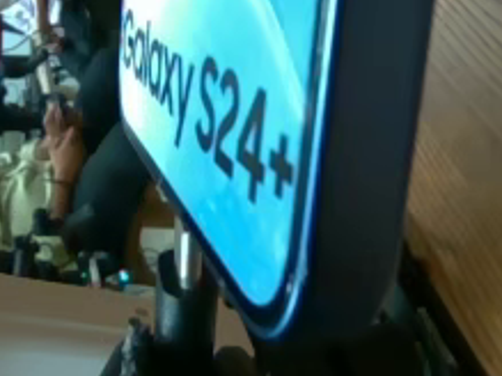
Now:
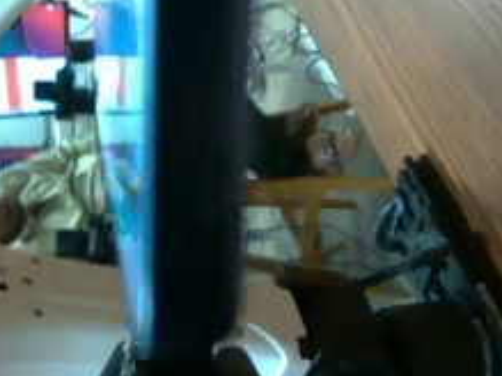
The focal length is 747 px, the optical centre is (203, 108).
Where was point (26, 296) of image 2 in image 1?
out of view
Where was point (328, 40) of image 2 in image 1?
hidden
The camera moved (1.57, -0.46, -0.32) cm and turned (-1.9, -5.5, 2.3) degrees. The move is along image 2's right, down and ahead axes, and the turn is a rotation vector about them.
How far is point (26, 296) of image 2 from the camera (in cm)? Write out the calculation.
Match in image 1: out of view, so can't triangulate
Estimated depth: about 37.7 cm
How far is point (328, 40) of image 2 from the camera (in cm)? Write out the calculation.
Match in image 1: hidden, so can't triangulate
Estimated depth: about 77.3 cm
